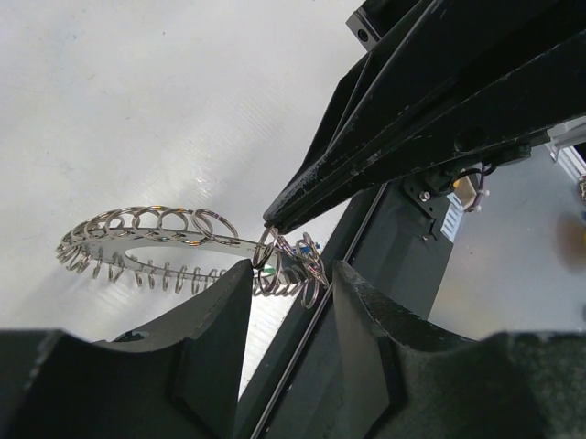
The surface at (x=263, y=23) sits 40.3 cm from the camera.
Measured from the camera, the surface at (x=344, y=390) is 36.3 cm away.
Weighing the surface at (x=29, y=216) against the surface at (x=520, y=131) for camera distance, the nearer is the surface at (x=520, y=131).
